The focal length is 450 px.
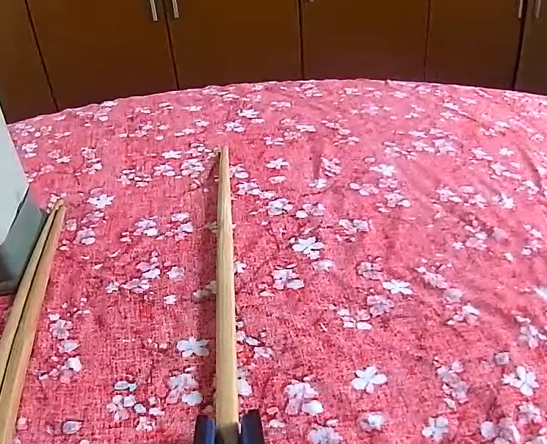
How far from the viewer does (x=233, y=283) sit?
168mm

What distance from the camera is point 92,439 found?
0.390 feet

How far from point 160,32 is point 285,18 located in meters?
0.36

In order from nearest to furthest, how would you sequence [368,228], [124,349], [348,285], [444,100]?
[124,349]
[348,285]
[368,228]
[444,100]

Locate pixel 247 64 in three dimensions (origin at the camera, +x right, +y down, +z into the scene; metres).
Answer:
(-0.068, -0.485, 1.329)

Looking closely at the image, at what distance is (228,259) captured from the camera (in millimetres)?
178

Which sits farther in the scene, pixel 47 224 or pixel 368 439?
pixel 47 224

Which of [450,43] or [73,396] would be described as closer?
[73,396]

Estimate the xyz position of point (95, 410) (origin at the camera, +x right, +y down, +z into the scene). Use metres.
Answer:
(-0.056, 0.059, 0.127)

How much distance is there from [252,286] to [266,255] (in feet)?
0.06

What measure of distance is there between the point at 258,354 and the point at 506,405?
3.37 inches

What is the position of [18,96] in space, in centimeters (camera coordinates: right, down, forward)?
(-76.4, -42.8, 121.6)

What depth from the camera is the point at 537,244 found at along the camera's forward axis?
19.0 centimetres

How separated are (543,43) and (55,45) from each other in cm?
162.6

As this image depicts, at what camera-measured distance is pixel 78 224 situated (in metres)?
0.21

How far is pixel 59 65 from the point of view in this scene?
1198 mm

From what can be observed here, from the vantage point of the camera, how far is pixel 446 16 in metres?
1.30

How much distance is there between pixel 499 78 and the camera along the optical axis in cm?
146.3

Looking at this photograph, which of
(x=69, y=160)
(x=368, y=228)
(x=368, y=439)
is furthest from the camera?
(x=69, y=160)

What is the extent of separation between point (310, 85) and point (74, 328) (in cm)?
24.5

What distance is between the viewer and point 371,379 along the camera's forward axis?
5.36 inches

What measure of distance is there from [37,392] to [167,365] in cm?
4.7

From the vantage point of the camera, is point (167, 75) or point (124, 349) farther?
point (167, 75)
